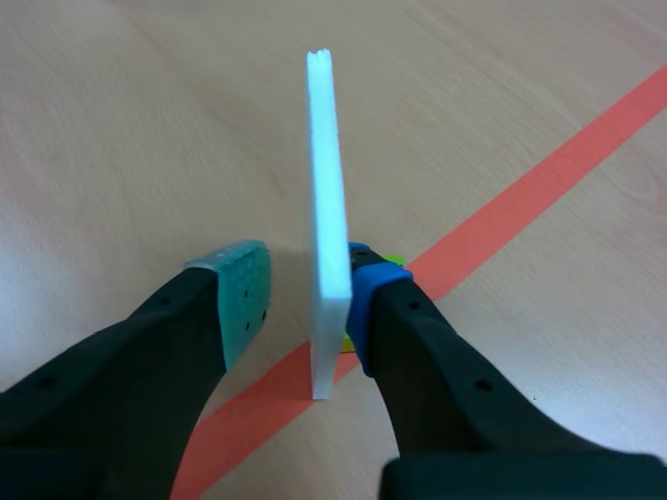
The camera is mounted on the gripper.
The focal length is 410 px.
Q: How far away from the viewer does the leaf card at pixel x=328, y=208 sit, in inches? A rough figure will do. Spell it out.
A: three inches
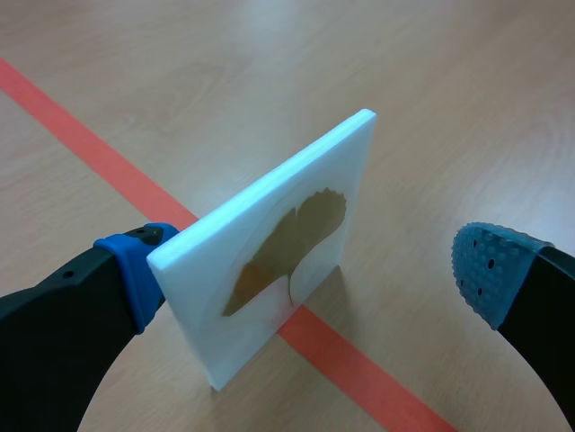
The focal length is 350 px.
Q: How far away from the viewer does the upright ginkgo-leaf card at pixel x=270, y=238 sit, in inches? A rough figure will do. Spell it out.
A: four inches
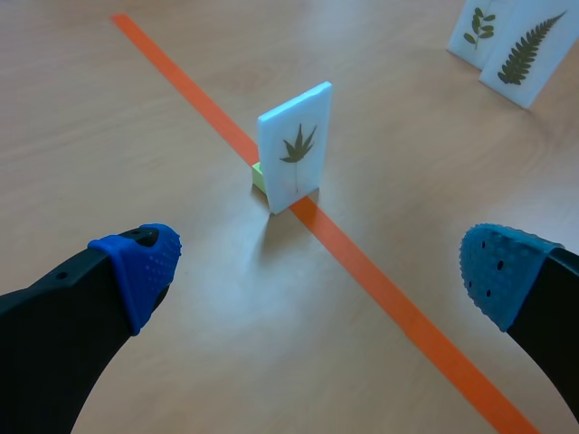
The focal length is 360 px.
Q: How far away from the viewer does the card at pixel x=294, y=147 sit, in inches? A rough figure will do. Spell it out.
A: nine inches
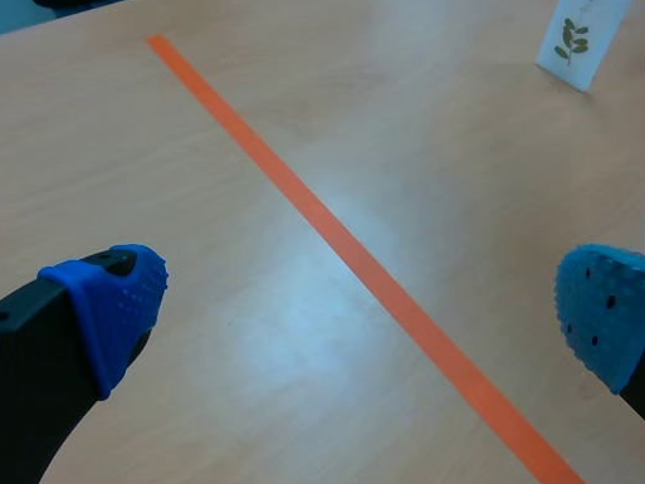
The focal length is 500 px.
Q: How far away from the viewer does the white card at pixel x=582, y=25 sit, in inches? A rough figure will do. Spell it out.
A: seventeen inches
